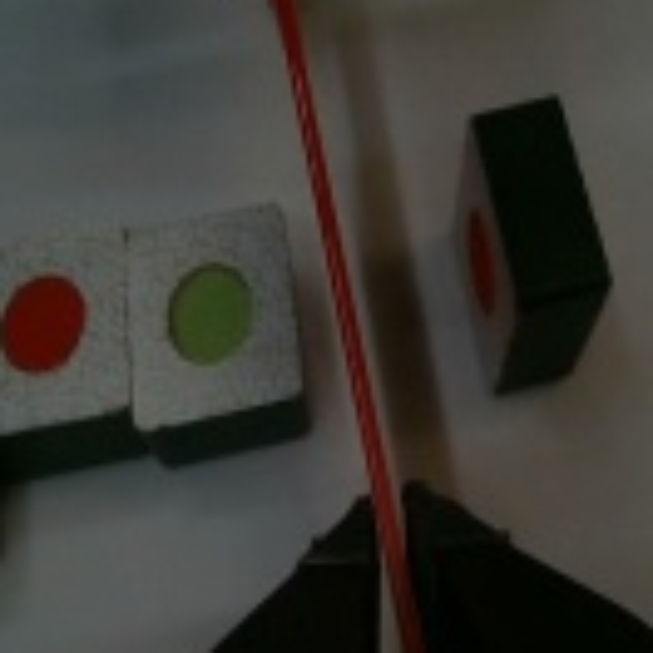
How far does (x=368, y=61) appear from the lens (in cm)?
18.8

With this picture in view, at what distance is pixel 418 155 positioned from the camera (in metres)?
0.180

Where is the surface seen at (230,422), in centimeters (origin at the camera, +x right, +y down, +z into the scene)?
(-1.8, 1.4, 14.6)

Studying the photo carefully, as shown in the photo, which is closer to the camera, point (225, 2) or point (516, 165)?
point (516, 165)

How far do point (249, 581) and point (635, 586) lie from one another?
77 millimetres

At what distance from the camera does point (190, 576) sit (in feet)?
0.501

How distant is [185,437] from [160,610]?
0.089ft

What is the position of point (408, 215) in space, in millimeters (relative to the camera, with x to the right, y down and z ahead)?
(19, -19, 175)

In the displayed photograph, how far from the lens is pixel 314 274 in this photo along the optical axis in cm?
17.2

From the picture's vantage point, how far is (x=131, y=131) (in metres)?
0.187

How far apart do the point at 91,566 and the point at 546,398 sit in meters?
0.098

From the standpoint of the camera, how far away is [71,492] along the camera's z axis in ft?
0.524

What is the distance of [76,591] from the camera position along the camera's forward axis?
0.153m

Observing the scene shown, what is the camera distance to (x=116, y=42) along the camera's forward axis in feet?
0.641

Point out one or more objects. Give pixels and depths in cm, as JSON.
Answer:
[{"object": "white board", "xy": [42, 71], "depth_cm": 19.4}]

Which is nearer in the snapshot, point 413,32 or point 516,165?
point 516,165

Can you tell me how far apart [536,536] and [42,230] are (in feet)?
0.399
